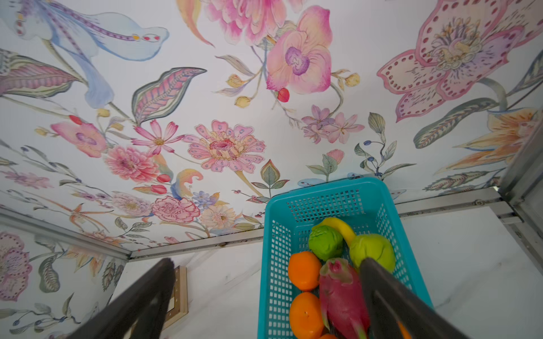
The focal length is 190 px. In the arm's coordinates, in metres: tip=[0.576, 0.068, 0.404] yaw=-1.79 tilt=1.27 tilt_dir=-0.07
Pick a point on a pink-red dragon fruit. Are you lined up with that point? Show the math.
Pink-red dragon fruit: at (344, 310)
Going straight down, the gripper lands at: (351, 325)
Error right in the image ≈ -0.005 m
Error up in the image ≈ 0.018 m
Image right, in the arm's axes = (cos(yaw), sin(yaw)) = (cos(-1.79), sin(-1.79)) = (-0.217, -0.976)
Image up, in the arm's axes = (-sin(yaw), cos(yaw)) = (0.976, -0.217)
Move = error right × image right + error up × image up = -0.005 × (-0.217, -0.976) + 0.018 × (0.976, -0.217) = (0.019, 0.001) m
Goal = tip + move = (0.576, 0.068) + (0.019, 0.001) = (0.595, 0.069) m
Distance to move = √(0.019² + 0.001²) = 0.019 m
Lined up (within 0.02 m)? 0.019 < 0.02, so yes
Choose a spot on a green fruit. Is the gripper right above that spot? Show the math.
Green fruit: at (325, 244)
Going straight down, the gripper lands at: (351, 325)
Error right in the image ≈ -0.013 m
Error up in the image ≈ 0.124 m
Image right, in the arm's axes = (cos(yaw), sin(yaw)) = (cos(-1.79), sin(-1.79)) = (-0.217, -0.976)
Image up, in the arm's axes = (-sin(yaw), cos(yaw)) = (0.976, -0.217)
Move = error right × image right + error up × image up = -0.013 × (-0.217, -0.976) + 0.124 × (0.976, -0.217) = (0.124, -0.014) m
Goal = tip + move = (0.576, 0.068) + (0.124, -0.014) = (0.700, 0.054) m
Distance to move = √(0.124² + (-0.014)²) = 0.125 m
Lined up (within 0.02 m)? 0.125 ≥ 0.02, so no
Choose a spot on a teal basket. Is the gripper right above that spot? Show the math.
Teal basket: at (357, 200)
Going straight down, the gripper lands at: (351, 325)
Error right in the image ≈ 0.075 m
Error up in the image ≈ 0.199 m
Image right, in the arm's axes = (cos(yaw), sin(yaw)) = (cos(-1.79), sin(-1.79)) = (-0.217, -0.976)
Image up, in the arm's axes = (-sin(yaw), cos(yaw)) = (0.976, -0.217)
Move = error right × image right + error up × image up = 0.075 × (-0.217, -0.976) + 0.199 × (0.976, -0.217) = (0.178, -0.116) m
Goal = tip + move = (0.576, 0.068) + (0.178, -0.116) = (0.754, -0.048) m
Distance to move = √(0.178² + (-0.116)²) = 0.212 m
Lined up (within 0.02 m)? 0.212 ≥ 0.02, so no
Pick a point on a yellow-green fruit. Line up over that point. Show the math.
Yellow-green fruit: at (372, 246)
Going straight down, the gripper lands at: (351, 325)
Error right in the image ≈ 0.068 m
Error up in the image ≈ 0.096 m
Image right, in the arm's axes = (cos(yaw), sin(yaw)) = (cos(-1.79), sin(-1.79)) = (-0.217, -0.976)
Image up, in the arm's axes = (-sin(yaw), cos(yaw)) = (0.976, -0.217)
Move = error right × image right + error up × image up = 0.068 × (-0.217, -0.976) + 0.096 × (0.976, -0.217) = (0.079, -0.087) m
Goal = tip + move = (0.576, 0.068) + (0.079, -0.087) = (0.655, -0.019) m
Distance to move = √(0.079² + (-0.087)²) = 0.118 m
Lined up already (within 0.02 m)? 0.118 ≥ 0.02, so no
